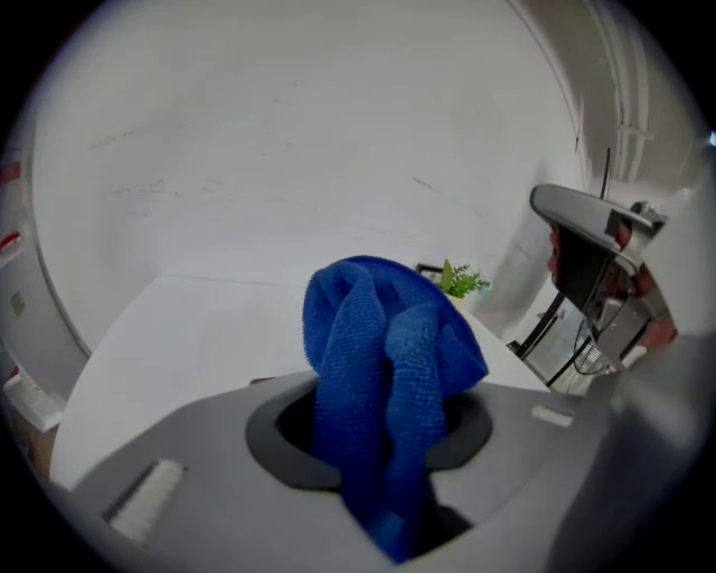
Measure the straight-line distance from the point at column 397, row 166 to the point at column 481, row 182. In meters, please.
Around 0.312 m
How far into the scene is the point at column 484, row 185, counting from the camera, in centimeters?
Around 41.7 cm
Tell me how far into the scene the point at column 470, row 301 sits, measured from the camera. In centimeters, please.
Around 72.5 cm
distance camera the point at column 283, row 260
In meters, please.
Around 0.342 m
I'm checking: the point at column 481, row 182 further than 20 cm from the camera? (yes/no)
Yes
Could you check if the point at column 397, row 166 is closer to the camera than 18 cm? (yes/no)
No
